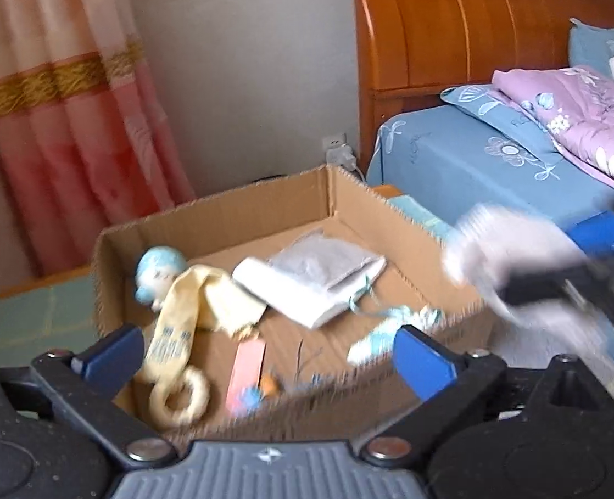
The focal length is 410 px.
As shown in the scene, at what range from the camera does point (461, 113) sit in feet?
3.654

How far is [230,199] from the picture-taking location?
398mm

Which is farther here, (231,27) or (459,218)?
(231,27)

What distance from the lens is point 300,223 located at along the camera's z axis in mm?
448

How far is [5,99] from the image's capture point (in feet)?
1.696

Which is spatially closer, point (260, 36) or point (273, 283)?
point (273, 283)

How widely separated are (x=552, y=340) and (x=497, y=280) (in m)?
0.202

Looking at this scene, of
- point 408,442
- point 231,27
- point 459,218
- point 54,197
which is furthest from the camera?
point 231,27

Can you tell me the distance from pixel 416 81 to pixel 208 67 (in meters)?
0.595

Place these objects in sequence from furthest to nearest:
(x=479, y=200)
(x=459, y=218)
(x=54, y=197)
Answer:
(x=459, y=218) → (x=479, y=200) → (x=54, y=197)

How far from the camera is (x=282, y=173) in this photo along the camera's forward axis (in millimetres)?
1289

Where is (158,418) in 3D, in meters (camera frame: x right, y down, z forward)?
(-0.095, 0.113, 0.242)

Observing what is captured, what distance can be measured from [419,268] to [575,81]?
3.358 feet

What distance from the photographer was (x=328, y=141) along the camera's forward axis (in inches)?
51.38

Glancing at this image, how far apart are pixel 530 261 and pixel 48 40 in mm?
722

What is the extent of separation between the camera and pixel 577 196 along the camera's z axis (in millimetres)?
708

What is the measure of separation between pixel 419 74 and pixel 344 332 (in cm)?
101.2

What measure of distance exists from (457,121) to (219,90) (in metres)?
0.676

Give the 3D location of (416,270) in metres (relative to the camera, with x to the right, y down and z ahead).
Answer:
(0.092, 0.018, 0.336)

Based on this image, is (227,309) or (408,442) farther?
(227,309)

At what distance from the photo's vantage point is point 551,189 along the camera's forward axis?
0.741m

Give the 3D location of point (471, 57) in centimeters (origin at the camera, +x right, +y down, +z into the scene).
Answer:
(53.9, -60.1, 112.9)

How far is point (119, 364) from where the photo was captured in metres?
0.112
